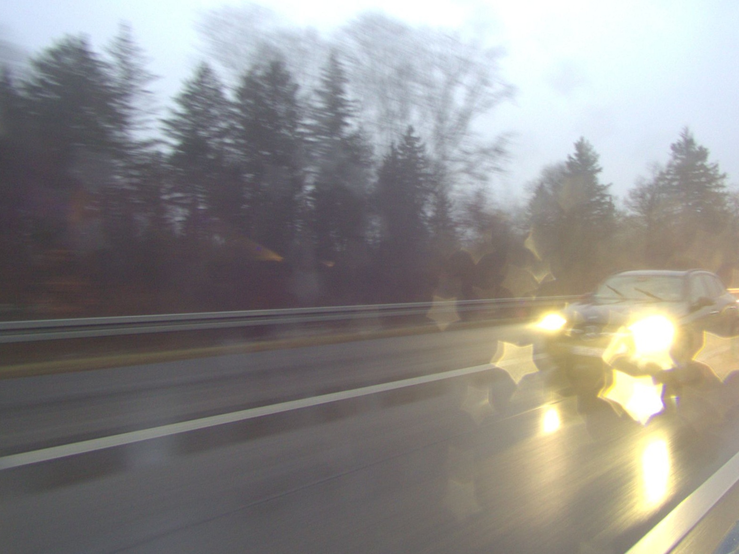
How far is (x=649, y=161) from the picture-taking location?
192ft

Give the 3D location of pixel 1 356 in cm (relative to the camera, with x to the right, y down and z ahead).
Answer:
(-785, 163, 1044)

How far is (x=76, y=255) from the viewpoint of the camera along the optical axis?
2868cm

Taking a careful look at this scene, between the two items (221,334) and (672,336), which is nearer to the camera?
(672,336)

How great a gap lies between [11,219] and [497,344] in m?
19.6

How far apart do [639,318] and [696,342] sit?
0.99 m

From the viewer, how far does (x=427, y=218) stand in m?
38.6

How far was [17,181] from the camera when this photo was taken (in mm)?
18994

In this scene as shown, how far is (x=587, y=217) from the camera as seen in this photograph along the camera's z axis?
3087cm

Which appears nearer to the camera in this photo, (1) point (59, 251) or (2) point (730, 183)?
(1) point (59, 251)

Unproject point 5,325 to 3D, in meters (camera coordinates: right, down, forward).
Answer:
(-5.45, 0.70, 7.32)

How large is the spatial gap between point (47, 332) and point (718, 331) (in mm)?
11026

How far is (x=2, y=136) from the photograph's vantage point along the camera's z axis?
594 inches

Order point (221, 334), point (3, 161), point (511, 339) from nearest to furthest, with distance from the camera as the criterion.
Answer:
point (511, 339) → point (221, 334) → point (3, 161)

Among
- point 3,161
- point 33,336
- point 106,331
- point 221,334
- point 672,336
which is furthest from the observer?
point 3,161

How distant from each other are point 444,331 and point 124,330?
7305mm

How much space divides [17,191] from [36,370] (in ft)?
49.4

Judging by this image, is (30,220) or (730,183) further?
(730,183)

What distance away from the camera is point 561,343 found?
692 centimetres

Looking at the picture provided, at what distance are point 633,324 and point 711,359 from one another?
2.13m

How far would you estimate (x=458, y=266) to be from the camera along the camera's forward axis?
71.2 ft

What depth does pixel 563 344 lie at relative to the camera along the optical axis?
6930mm

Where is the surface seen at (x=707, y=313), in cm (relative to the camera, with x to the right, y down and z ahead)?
(508, 53, 682)
